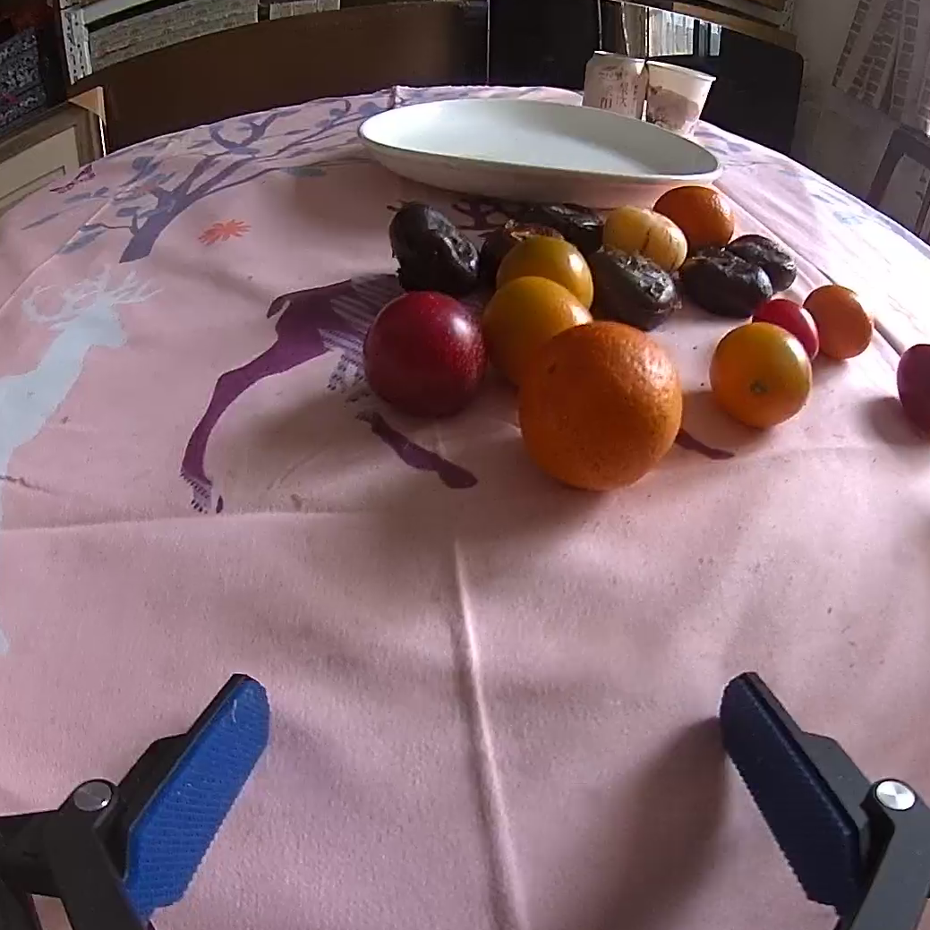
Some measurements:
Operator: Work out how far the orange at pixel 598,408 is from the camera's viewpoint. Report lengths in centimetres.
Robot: 12.8 cm.
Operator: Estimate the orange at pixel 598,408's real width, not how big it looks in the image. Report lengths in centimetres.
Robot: 4.2 cm.
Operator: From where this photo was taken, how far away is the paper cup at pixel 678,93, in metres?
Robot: 0.410 m.
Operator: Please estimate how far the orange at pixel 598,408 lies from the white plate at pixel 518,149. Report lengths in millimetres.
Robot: 350 mm.
